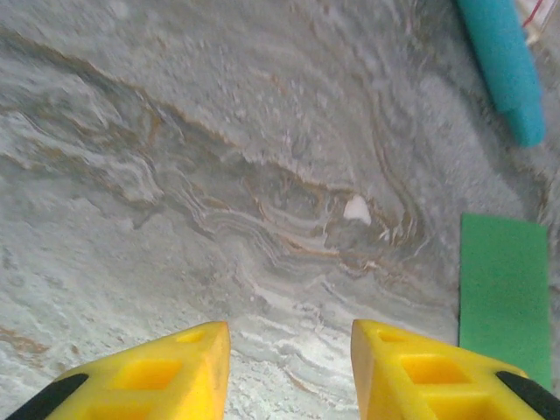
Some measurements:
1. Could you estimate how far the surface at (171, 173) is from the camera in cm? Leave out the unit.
18.4
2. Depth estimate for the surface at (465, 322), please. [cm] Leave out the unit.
25.6
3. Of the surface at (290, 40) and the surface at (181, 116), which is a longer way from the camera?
surface at (290, 40)
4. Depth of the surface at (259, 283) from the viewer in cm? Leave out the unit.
19.7
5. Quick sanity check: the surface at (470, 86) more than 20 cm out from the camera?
Yes.
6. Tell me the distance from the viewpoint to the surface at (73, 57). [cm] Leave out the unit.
17.1
